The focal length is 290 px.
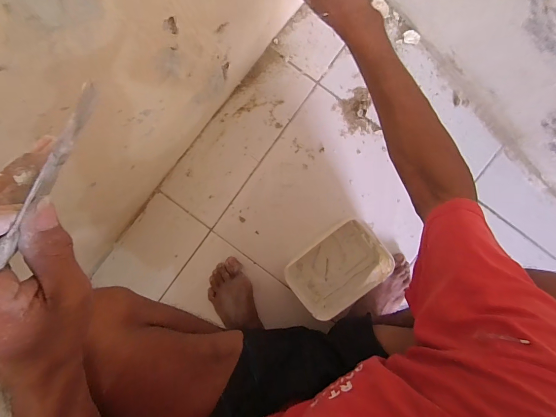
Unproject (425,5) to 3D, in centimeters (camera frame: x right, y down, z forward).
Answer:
(28.6, -39.3, 56.5)

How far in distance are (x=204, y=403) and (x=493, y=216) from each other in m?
0.67

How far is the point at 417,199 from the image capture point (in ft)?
1.25

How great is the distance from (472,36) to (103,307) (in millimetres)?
709

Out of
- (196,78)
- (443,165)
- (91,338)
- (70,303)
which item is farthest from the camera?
(196,78)

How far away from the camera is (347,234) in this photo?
0.65 metres

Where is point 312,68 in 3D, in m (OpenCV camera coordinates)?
(0.074, -0.304, 0.634)

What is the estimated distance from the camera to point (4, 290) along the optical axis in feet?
0.47

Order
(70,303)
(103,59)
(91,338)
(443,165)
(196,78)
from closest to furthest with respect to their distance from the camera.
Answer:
(70,303) → (91,338) → (103,59) → (443,165) → (196,78)

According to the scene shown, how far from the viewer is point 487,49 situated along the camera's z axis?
20.58 inches

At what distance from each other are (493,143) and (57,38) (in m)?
0.76

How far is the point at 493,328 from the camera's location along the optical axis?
22.1cm

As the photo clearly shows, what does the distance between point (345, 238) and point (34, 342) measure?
0.56 meters

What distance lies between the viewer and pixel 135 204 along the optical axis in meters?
0.64

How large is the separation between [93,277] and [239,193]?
1.313ft

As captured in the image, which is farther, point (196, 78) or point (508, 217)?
point (508, 217)

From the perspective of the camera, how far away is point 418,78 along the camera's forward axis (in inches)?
24.73

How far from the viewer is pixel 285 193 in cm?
65.8

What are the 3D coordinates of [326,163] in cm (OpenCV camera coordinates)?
(10.6, -10.0, 64.6)

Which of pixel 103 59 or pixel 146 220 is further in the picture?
pixel 146 220

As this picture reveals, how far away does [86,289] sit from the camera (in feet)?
0.62

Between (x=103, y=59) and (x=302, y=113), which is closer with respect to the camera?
(x=103, y=59)

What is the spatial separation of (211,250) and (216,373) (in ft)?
1.04
